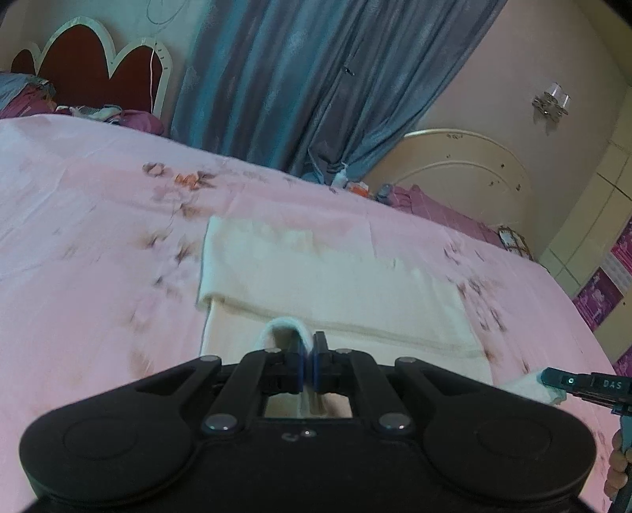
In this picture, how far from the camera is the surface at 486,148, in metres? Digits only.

1.56

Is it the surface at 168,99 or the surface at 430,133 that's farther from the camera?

surface at 430,133

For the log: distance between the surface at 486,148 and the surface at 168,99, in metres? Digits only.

1.96

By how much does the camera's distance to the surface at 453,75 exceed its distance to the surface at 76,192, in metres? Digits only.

0.95

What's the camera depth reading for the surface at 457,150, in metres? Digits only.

1.58

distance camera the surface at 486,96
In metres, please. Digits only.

1.36

